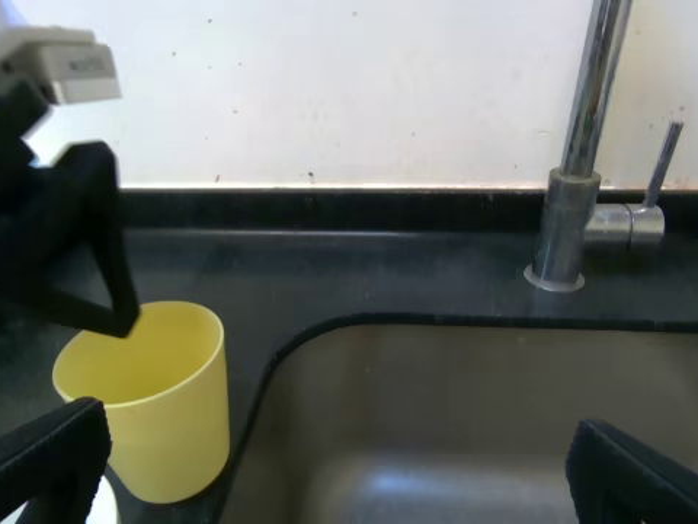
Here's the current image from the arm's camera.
> Estimate depth: the faucet at (579, 146). Measure in cm. Round it. Answer in JSON.
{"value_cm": 35}
> Is it more than 52 cm from the camera to the spot at (316, 334)? Answer in JSON.
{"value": false}
> From the camera, how far is the spot at (400, 50) (cm)? Round it. Answer in JSON.
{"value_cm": 43}
> How much distance separates the camera from the spot at (482, 483) (cm)? Round it. Answer in JSON.
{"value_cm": 36}
> the spot at (690, 299) further from lens than the spot at (639, 501)
Answer in JSON.
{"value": true}
> Tell me how far into the scene the spot at (482, 50) sits, measured from the camera. Measure in cm. Round it. Answer in JSON.
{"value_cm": 42}
